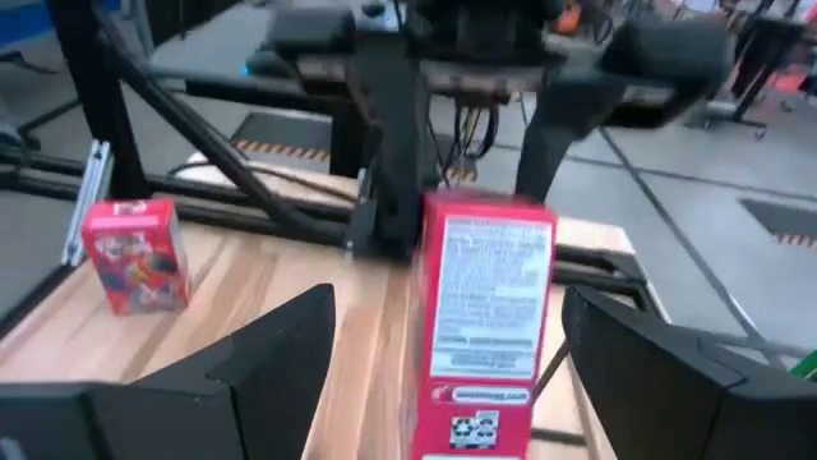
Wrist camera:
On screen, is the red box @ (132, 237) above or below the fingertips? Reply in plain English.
The red box @ (132, 237) appears above the fingertips in the image.
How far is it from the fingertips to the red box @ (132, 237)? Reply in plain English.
Right now, the red box @ (132, 237) is 0.393 metres from the gripper tips.
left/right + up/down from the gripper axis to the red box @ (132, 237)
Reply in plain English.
The in-plane displacement from the gripper axis to the red box @ (132, 237) amounts to 0.277 metres to the left and 0.084 metres down.
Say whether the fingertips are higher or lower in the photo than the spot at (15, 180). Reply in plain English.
In the photo, the fingertips appear lower than the spot at (15, 180).
